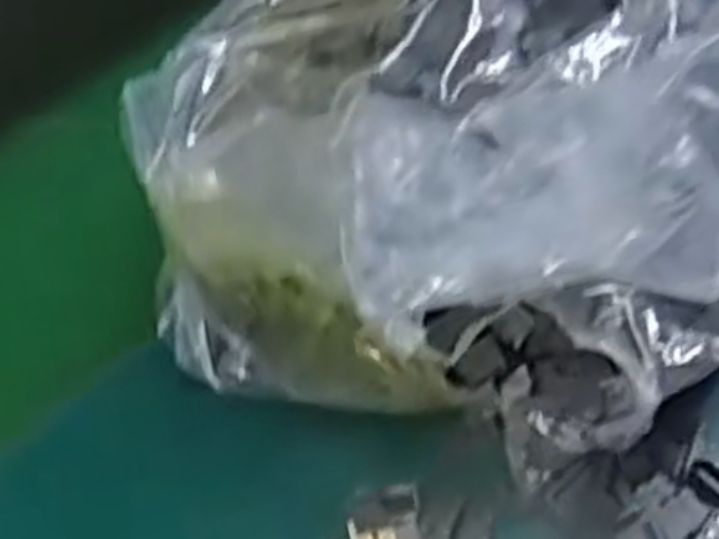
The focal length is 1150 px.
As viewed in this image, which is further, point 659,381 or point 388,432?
point 388,432

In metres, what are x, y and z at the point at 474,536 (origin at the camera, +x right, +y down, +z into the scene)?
(0.036, 0.082, 0.356)

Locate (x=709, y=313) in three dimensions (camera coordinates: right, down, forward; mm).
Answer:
(97, 12, 311)

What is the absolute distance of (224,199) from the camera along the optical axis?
0.333 m

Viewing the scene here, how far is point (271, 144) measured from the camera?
0.327m

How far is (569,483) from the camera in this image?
35.1cm

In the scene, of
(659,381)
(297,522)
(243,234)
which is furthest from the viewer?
(297,522)

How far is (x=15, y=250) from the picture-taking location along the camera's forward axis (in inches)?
17.18

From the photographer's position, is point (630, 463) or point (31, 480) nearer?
point (630, 463)

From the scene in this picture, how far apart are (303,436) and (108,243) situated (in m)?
0.104

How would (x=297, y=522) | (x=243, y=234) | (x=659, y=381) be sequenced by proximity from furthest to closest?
1. (x=297, y=522)
2. (x=243, y=234)
3. (x=659, y=381)

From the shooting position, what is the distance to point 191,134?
1.119 feet

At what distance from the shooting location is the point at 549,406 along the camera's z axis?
0.333 meters

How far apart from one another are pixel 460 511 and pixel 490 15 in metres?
0.154

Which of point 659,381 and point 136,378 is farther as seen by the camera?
point 136,378

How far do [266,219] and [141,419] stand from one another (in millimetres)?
104

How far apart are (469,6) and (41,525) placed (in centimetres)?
21.4

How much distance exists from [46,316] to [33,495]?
0.064 meters

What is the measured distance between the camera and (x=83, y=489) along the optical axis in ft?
1.278

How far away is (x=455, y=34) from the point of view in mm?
342

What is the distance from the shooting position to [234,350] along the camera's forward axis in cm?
38.1

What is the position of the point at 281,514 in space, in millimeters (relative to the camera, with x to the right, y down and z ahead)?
(-24, 78, 376)

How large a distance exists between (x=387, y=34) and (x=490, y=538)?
157mm
